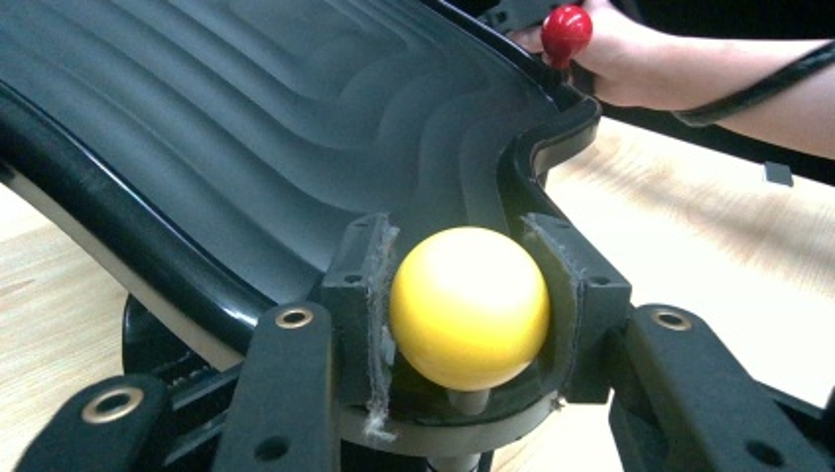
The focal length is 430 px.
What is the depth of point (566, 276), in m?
0.079
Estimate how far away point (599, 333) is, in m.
0.075
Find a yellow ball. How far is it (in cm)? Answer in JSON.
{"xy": [467, 313], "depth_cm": 7.8}
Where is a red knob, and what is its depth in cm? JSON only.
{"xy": [566, 26], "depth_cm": 26.7}
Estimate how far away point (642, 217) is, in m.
0.357
